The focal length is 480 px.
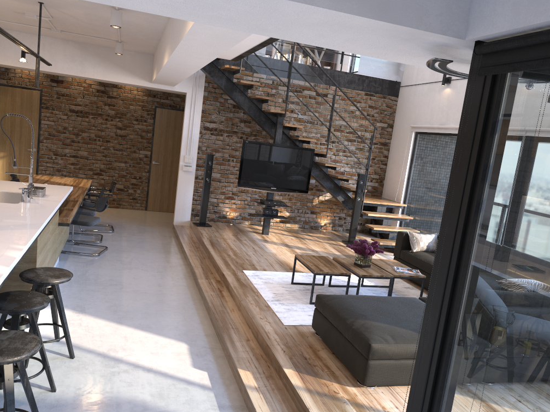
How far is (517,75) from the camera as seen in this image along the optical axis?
5.77ft

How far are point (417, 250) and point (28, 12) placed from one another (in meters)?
5.55

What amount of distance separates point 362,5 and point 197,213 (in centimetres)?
709

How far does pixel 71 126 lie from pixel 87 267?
4469 mm

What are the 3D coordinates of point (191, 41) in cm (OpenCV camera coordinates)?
(-61, -120, 357)

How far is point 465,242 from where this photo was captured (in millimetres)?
1911

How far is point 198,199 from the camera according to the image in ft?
27.7

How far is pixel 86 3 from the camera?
479cm

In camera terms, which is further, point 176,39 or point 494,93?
point 176,39

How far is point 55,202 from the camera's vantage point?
479 centimetres

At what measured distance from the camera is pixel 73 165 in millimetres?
9424

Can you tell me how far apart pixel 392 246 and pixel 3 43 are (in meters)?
6.72

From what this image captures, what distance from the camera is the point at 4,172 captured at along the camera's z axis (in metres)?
9.08

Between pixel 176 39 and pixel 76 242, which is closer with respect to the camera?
pixel 176 39

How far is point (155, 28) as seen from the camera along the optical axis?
18.3ft

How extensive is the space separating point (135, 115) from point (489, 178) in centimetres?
869

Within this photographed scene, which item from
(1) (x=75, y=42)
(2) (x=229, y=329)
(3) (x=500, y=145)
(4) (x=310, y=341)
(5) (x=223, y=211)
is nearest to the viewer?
(3) (x=500, y=145)

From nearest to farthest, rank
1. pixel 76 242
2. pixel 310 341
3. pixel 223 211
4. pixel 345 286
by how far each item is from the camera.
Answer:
pixel 310 341, pixel 345 286, pixel 76 242, pixel 223 211

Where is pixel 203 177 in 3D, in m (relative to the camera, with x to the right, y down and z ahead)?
(-1.19, -0.48, 8.09)

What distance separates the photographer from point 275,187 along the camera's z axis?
7.83m

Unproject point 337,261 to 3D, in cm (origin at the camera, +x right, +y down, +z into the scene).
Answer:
(70, 62, 541)

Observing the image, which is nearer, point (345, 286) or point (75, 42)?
point (345, 286)

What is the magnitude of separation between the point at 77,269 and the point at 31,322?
276 centimetres
